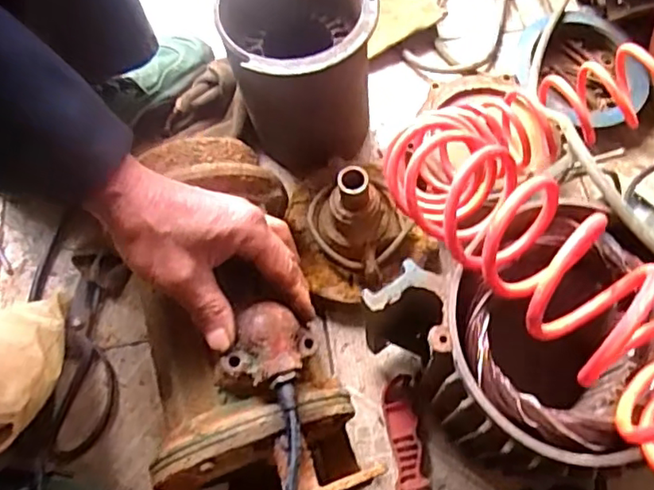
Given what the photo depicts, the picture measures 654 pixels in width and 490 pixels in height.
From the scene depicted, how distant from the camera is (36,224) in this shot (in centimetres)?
64.0

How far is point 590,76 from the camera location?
0.623 m

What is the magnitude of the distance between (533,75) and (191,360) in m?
0.455

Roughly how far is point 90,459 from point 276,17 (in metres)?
0.422

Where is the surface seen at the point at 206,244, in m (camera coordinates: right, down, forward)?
(-0.076, -0.002, 0.393)

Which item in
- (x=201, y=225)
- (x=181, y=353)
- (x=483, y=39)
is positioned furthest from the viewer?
(x=483, y=39)

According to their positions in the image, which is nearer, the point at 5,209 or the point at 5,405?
the point at 5,405

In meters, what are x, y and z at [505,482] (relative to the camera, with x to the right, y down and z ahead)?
(0.154, 0.202, 0.501)

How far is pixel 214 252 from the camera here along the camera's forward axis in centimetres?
39.6

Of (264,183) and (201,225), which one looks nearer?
(201,225)

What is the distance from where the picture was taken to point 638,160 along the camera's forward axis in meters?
0.610

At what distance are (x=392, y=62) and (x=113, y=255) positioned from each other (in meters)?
0.365

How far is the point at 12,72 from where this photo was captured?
339mm

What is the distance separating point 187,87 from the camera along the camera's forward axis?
0.627m

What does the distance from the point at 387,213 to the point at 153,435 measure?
283 millimetres

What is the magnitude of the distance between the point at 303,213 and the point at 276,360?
22.1cm

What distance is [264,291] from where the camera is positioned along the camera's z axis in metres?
0.433

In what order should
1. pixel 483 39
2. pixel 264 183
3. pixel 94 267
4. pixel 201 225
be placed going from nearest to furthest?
pixel 201 225, pixel 264 183, pixel 94 267, pixel 483 39

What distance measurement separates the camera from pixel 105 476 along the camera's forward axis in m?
0.544

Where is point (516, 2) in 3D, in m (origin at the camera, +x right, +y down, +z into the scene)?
(0.237, -0.306, 0.682)

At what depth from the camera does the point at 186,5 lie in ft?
2.436

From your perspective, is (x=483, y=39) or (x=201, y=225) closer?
(x=201, y=225)

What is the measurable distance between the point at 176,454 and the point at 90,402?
0.640ft
